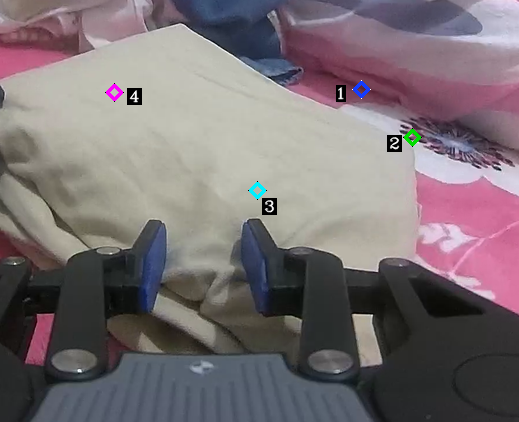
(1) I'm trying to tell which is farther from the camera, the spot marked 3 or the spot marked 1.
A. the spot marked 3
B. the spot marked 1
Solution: B
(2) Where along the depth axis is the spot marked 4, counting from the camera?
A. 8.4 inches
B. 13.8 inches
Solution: A
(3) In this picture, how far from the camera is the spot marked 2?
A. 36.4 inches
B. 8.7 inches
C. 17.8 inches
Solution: C
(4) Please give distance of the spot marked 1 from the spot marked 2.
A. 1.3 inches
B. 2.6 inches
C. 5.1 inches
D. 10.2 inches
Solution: C
